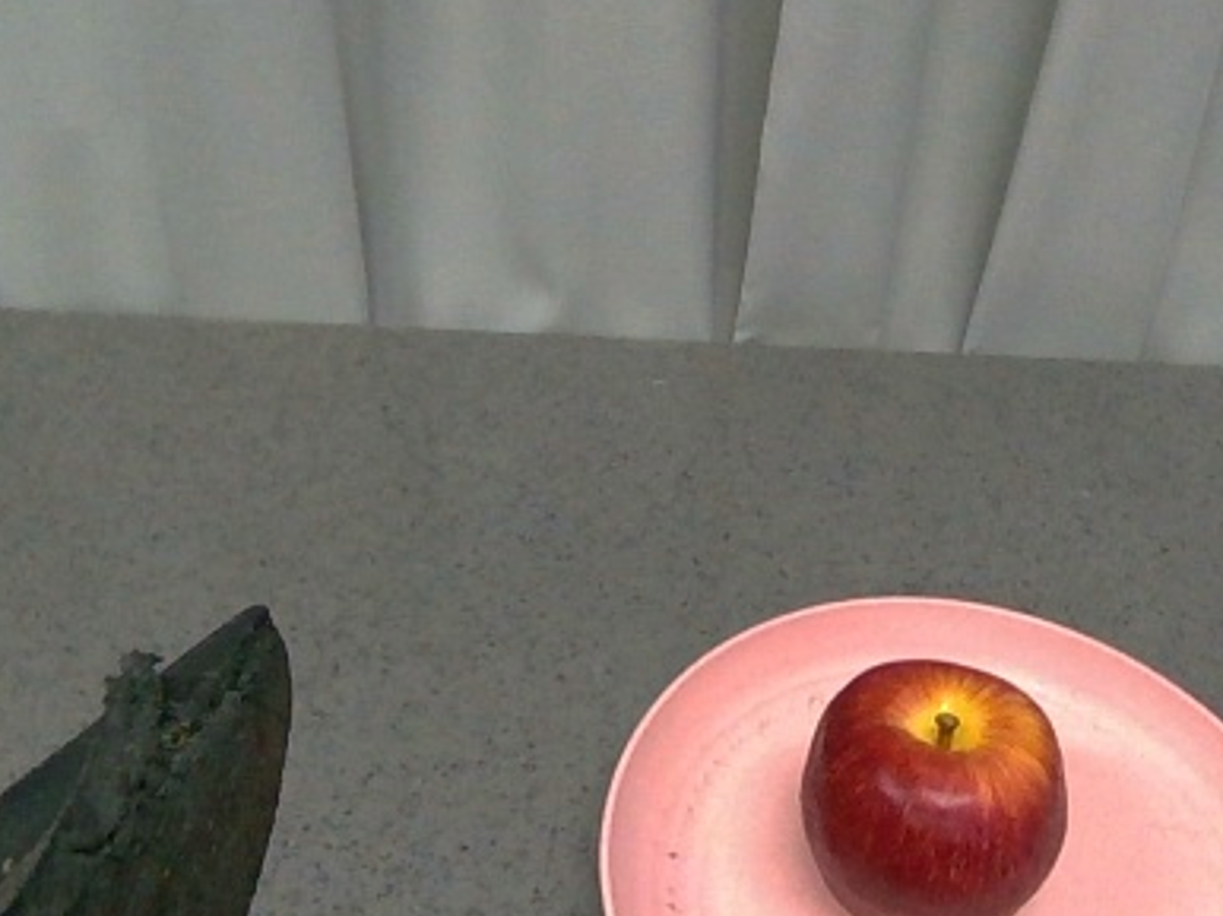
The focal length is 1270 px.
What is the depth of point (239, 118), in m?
0.635
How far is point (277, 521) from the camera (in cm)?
55.6
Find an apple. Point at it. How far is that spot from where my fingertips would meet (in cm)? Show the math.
Where the fingertips would meet: at (813, 648), depth ≈ 10.2 cm
Apple: at (929, 781), depth ≈ 35.2 cm
Forward = object depth − fingertip depth = 35.2 − 10.2 = 25.0 cm
Right of the fingertips ≈ 5.8 cm
Down from the fingertips ≈ 8.3 cm
Straight-line distance = √(forward² + right² + down²) = √(25.0² + 5.8² + 8.3²) = 27.0 cm
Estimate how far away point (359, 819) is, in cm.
42.5
